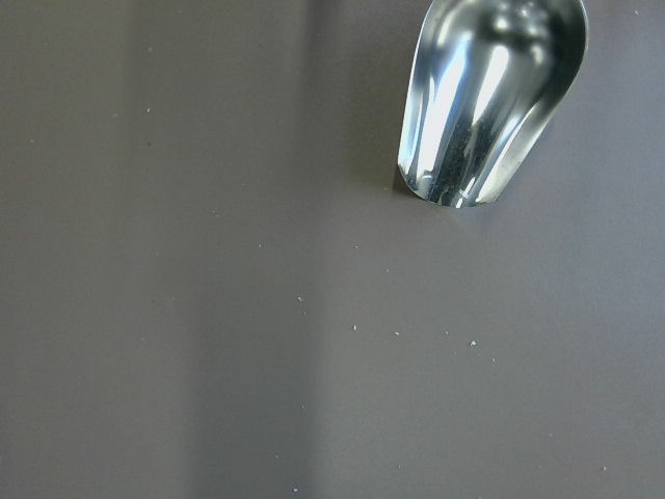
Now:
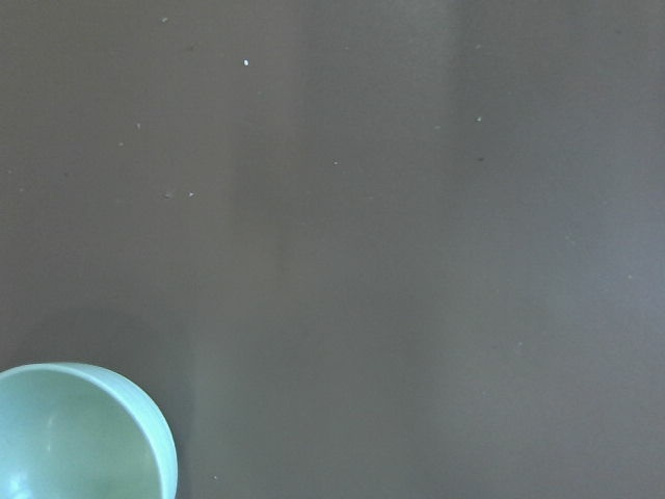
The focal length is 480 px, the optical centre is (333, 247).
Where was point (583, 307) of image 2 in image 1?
[223, 269]
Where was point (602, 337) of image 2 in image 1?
[237, 294]
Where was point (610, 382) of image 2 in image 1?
[242, 331]
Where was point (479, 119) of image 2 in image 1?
[147, 109]
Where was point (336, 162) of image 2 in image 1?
[31, 140]
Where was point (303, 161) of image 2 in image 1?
[4, 138]
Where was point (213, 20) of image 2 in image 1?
out of view
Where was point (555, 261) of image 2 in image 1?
[202, 230]
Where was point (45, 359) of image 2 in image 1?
out of view
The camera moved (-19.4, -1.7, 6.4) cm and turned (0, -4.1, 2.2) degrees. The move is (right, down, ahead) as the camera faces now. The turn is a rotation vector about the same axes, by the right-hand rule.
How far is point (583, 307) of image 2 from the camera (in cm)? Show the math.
Same point in image 1: (223, 269)
Lens distortion: small
Without the rotation = (223, 269) rotated by (0, 4.1, -2.2) degrees = (260, 272)
Disparity in x = 260 − 583 = -323 px
Pixels from centre = 260 − 333 = -73 px
Depth = (focal length × move right − pixels from centre × move ahead) / disparity = (480 × (-19.4) − (-73) × 6.4) / (-323) = (-9312 − (-467.2)) / (-323) = -8844.8 / (-323) = 27.4 cm
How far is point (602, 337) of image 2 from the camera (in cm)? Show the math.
Same point in image 1: (237, 294)
Lens distortion: small
Without the rotation = (237, 294) rotated by (0, 4.1, -2.2) degrees = (274, 296)
Disparity in x = 274 − 602 = -328 px
Pixels from centre = 274 − 333 = -59 px
Depth = (focal length × move right − pixels from centre × move ahead) / disparity = (480 × (-19.4) − (-59) × 6.4) / (-328) = (-9312 − (-377.6)) / (-328) = -8934.4 / (-328) = 27.2 cm
